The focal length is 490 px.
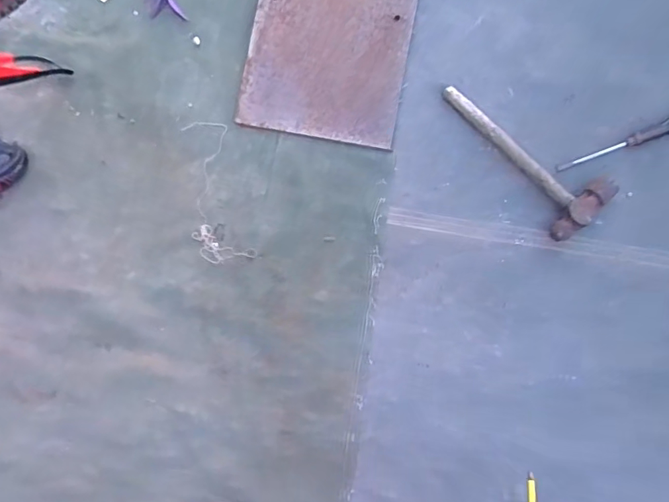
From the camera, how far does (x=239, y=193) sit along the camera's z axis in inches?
31.29

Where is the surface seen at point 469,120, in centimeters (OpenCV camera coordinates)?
(21.1, -20.2, 74.9)

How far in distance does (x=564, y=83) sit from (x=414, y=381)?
0.537 metres

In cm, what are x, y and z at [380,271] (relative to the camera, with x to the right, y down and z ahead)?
(7.4, 3.3, 76.4)

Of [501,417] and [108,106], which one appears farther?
[108,106]

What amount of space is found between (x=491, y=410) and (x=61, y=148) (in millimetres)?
799

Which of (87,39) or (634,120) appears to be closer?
(634,120)

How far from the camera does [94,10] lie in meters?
0.829

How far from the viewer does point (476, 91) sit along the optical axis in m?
0.756

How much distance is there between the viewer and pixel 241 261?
2.584 ft

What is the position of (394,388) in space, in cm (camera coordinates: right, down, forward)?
(9.2, 20.9, 73.8)

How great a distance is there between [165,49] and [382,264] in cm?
50.1

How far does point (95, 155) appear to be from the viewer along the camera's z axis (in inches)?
32.23

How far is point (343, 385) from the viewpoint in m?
0.762

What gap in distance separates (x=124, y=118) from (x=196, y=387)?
448 millimetres

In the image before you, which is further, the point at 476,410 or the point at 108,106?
the point at 108,106

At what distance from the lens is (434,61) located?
0.773m

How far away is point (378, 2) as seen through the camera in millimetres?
778

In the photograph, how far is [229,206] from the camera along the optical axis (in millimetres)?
795

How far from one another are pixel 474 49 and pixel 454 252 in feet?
1.067

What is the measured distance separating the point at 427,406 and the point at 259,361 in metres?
0.270
